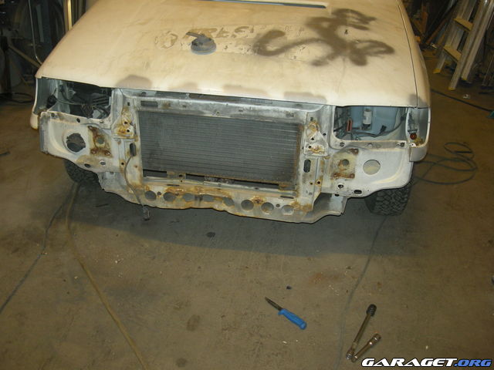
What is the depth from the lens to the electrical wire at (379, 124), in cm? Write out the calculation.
Edges: (348, 120), (404, 118)
Actual size across the view ~ 21.9 cm
Size in the image = sqrt((404 - 348)**2 + (120 - 118)**2) = 56 px
Focal length ~ 500 px
Depth = focal length * actual size / size in the image = 500 * 21.9 / 56 = 195.5 cm
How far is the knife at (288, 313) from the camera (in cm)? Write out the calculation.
Edges: (265, 299), (306, 327)
Actual size across the view ~ 18.5 cm
Size in the image = sqrt((306 - 265)**2 + (327 - 299)**2) = 50 px
Depth = focal length * actual size / size in the image = 500 * 18.5 / 50 = 185.0 cm
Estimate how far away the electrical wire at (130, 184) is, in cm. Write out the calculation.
Edges: (130, 153), (142, 206)
Actual size across the view ~ 22.8 cm
Size in the image = sqrt((142 - 130)**2 + (206 - 153)**2) = 54 px
Depth = focal length * actual size / size in the image = 500 * 22.8 / 54 = 211.1 cm
